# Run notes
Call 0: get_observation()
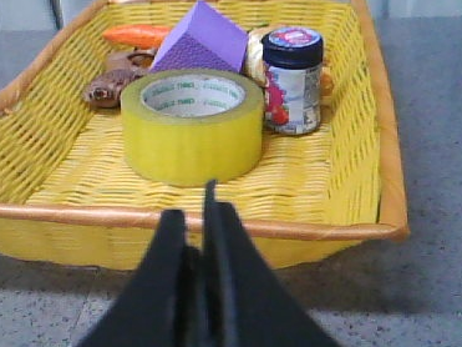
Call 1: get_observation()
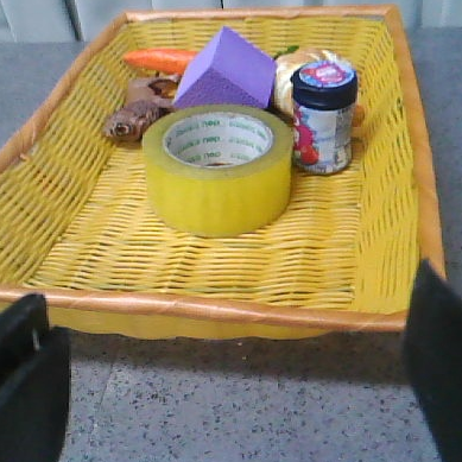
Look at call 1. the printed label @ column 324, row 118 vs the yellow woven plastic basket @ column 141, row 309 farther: The printed label.
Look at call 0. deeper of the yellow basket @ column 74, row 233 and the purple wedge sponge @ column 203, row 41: The purple wedge sponge.
